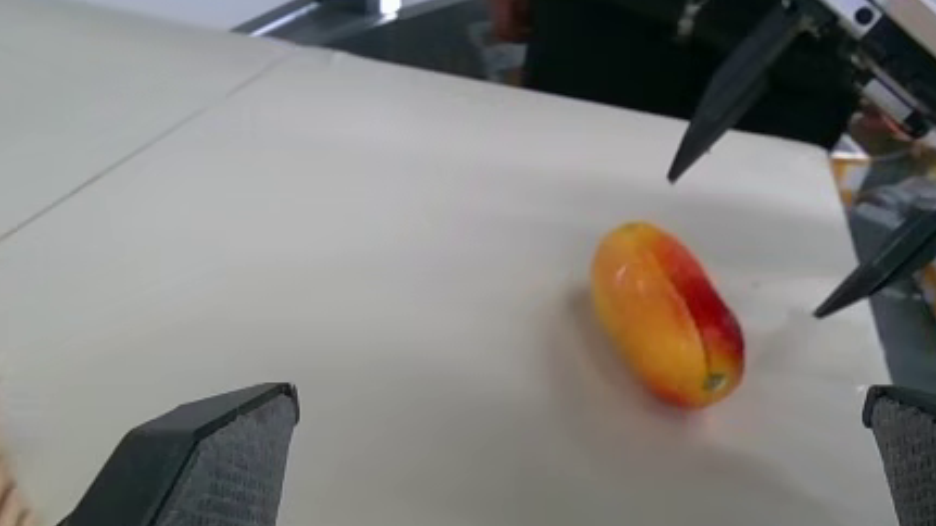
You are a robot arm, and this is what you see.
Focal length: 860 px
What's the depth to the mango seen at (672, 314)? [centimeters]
30.7

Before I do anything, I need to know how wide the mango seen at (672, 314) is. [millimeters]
43

